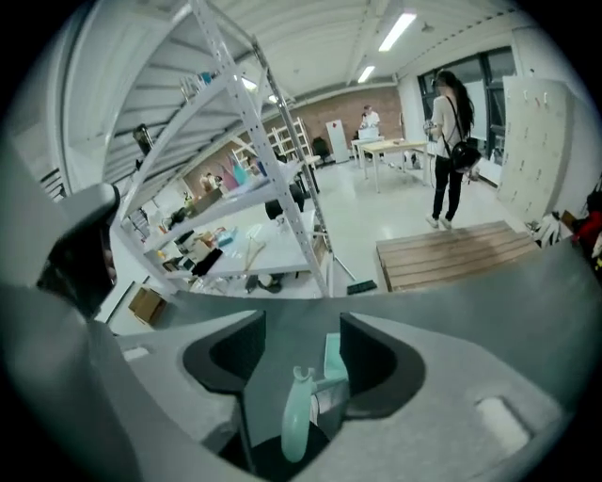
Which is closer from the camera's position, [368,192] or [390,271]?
[390,271]

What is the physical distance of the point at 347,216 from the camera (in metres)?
2.087

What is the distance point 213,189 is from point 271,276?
2.724ft

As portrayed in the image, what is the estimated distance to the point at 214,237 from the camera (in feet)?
4.497

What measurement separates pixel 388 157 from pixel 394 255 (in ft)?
13.810

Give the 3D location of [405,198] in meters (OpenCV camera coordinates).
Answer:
(1.672, -0.713, 1.933)

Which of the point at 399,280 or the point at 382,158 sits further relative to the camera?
the point at 382,158

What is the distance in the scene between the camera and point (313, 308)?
0.824 meters

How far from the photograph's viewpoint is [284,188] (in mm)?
488

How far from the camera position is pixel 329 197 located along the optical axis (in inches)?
109.91

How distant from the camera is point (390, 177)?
2648mm

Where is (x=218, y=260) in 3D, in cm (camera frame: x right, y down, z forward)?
(-69.9, 15.0, 109.2)

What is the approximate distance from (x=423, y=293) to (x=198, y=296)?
197.4 cm

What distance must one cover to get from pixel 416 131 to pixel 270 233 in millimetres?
4803

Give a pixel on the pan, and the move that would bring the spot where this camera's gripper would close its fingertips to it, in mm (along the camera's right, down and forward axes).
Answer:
(334, 361), offset (158, 499, 434)

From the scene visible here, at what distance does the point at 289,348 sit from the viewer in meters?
0.676

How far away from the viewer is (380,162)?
366.4 centimetres

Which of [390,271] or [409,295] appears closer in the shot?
[409,295]
